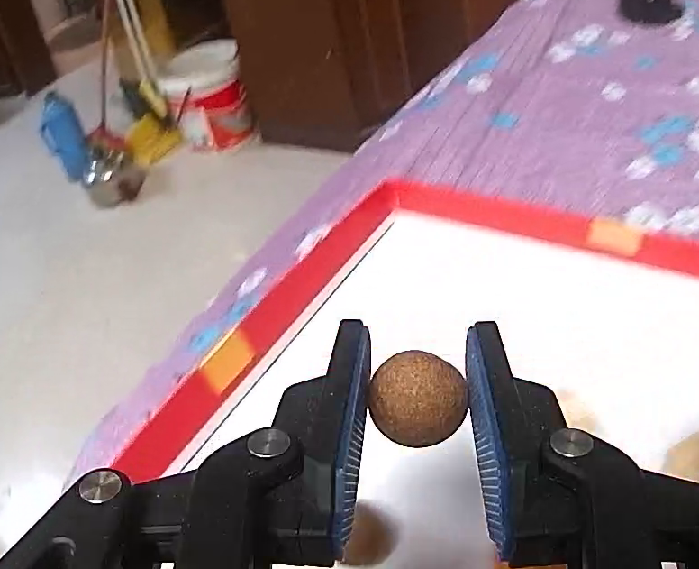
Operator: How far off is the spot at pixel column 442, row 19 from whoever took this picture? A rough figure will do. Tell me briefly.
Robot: Roughly 143 cm from the viewpoint.
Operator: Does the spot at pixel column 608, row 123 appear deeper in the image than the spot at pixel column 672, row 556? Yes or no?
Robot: yes
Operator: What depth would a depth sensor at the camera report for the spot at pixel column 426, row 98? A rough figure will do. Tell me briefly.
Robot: About 40 cm from the camera.
